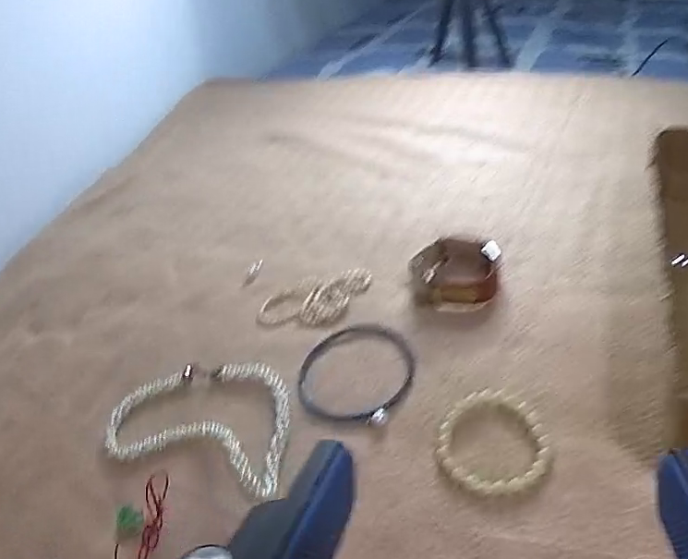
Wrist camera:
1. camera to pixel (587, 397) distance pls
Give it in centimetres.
27.8
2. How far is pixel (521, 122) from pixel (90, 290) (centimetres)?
45.4
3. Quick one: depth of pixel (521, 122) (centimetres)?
55.1
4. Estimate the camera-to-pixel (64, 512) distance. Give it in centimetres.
31.4
